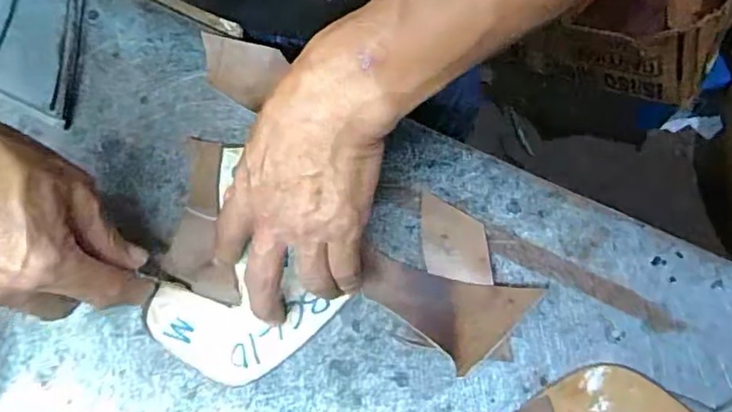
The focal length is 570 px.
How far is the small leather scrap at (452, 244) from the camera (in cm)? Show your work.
Edge pixels: (424, 192), (492, 285)
Real size ≈ 7.7 cm
Apparent size = √((492 − 424)² + (285 − 192)²) = 115 px
Distance from the camera = focal length × real size ÷ apparent size = 570 × 7.7 ÷ 115 = 38.2 cm
